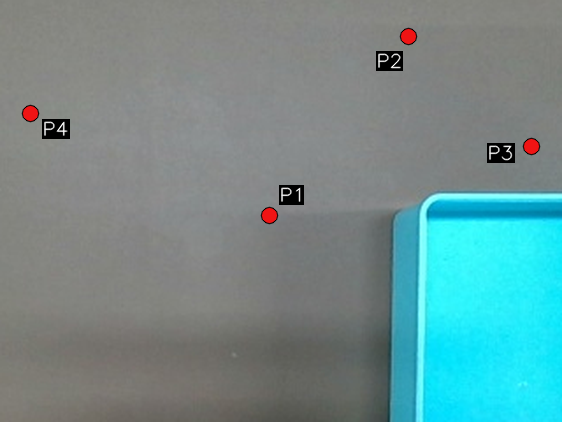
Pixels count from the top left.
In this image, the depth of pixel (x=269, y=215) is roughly 22.6 in.
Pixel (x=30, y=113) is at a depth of 21.8 in.
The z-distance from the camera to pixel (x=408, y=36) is 23.2 in.
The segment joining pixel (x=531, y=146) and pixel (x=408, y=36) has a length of 5.4 in.
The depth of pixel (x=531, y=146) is 23.6 in.
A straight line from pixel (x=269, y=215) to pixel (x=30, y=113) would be 8.5 in long.
